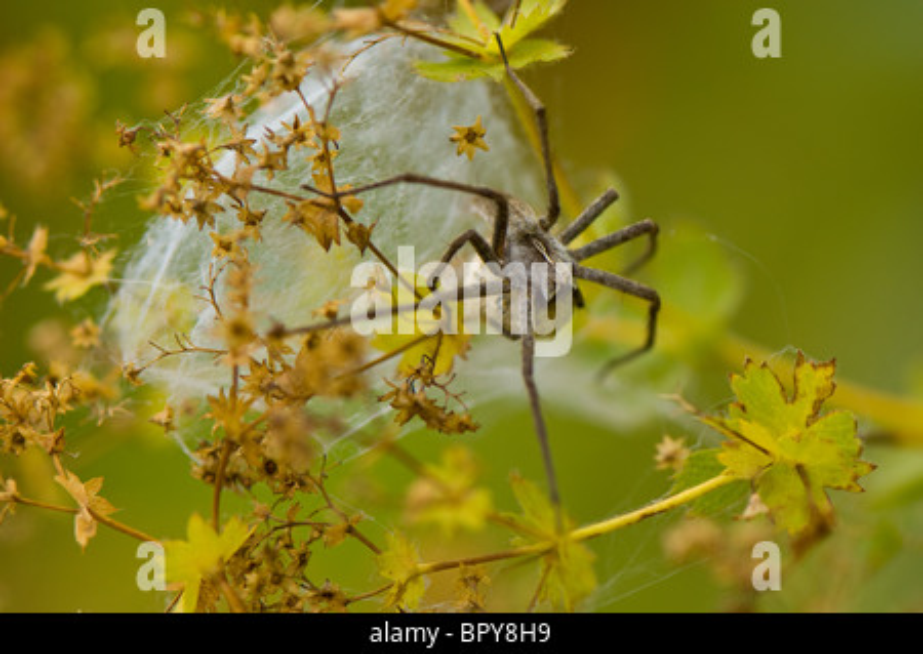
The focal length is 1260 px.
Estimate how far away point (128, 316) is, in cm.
16.4
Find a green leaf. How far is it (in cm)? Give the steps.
Position in the image: (790, 443)
Edges: (751, 361), (825, 529)
Size in pixels = √((825 - 751)² + (529 - 361)²) = 184 px
True size ≈ 1.8 cm
Depth = focal length × true size / size in pixels = 1260 × 1.8 / 184 = 12.3 cm
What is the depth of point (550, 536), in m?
0.124
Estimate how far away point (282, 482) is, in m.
0.126
